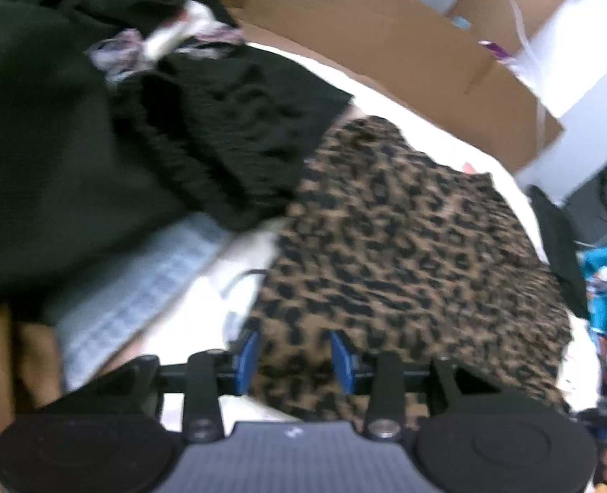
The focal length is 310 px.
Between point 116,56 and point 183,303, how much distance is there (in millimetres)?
205

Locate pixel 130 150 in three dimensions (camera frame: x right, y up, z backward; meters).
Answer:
(-0.113, 0.064, -0.171)

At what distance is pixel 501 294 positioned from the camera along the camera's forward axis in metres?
0.33

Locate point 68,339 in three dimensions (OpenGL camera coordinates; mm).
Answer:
(-149, -57, -145)

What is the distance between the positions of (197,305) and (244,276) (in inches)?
1.66

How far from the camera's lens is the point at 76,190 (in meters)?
0.14

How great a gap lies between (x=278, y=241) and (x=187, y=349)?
4.17 inches

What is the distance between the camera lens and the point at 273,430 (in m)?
0.06

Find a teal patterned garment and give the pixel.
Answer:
(606, 288)

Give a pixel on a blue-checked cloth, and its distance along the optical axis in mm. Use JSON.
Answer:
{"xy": [139, 288], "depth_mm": 182}

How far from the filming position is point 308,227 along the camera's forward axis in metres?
0.25

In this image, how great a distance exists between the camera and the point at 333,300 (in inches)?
9.23

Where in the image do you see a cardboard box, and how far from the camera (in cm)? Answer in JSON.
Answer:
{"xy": [381, 46], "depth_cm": 50.1}

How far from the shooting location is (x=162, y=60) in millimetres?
190

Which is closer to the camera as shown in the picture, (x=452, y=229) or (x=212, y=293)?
(x=212, y=293)

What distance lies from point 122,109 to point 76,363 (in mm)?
164

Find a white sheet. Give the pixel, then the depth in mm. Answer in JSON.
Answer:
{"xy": [197, 304], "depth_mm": 205}

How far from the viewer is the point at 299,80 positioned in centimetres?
35.9

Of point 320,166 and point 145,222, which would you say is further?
point 320,166

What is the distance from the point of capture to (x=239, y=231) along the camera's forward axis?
0.703 ft

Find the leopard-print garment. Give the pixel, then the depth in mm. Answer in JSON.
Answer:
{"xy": [401, 262], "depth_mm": 276}

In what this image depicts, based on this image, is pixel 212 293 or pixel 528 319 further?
pixel 528 319
